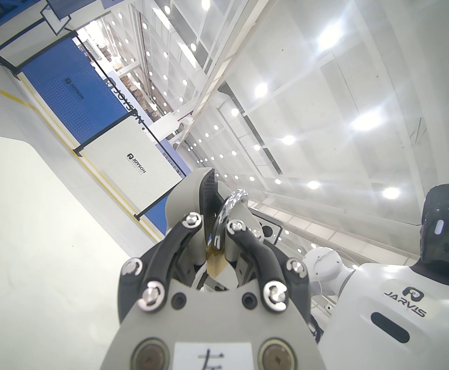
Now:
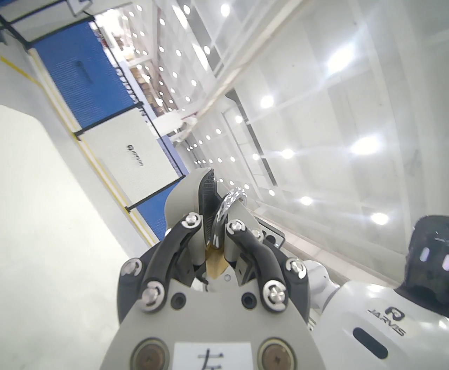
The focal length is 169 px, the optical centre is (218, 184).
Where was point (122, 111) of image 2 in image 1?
[117, 121]
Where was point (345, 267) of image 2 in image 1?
[362, 247]
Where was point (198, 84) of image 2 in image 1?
[189, 83]
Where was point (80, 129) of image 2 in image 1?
[79, 145]
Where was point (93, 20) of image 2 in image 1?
[76, 35]
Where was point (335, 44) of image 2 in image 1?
[322, 21]
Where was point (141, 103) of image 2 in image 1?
[135, 110]
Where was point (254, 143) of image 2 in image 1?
[253, 134]
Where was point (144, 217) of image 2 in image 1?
[154, 223]
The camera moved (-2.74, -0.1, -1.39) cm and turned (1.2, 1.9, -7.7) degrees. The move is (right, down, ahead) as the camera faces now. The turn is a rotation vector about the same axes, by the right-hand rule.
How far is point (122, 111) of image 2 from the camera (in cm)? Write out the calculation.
Match in image 1: (117, 121)
Lens distortion: small
Corrected for the turn = (117, 121) rotated by (-1.2, -1.9, 7.7) degrees = (119, 110)
Shift in x = 119 - 122 = -3 px, too small to triangulate
Depth by eye ≈ 255.9 cm
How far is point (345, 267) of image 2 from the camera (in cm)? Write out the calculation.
Match in image 1: (362, 247)
Lens distortion: too large to triangulate
Depth by eye ≈ 524.9 cm
